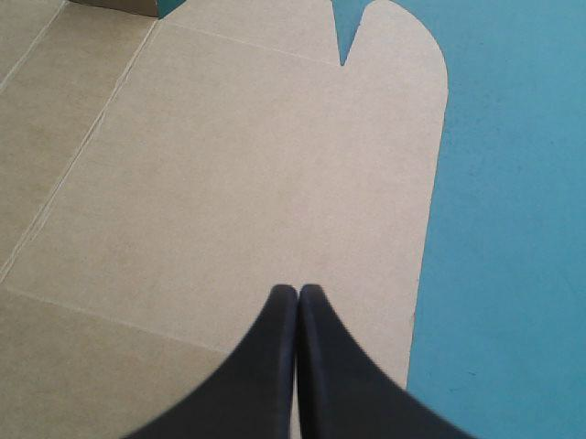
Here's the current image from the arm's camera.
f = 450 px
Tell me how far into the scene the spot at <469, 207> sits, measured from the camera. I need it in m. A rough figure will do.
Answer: 0.37 m
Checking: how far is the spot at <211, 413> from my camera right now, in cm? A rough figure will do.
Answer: 6 cm
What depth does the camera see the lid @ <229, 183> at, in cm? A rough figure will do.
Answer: 36 cm
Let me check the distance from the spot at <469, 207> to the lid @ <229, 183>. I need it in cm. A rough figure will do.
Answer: 19 cm
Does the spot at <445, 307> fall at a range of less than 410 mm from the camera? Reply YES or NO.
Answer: YES
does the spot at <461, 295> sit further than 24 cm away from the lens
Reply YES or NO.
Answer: YES
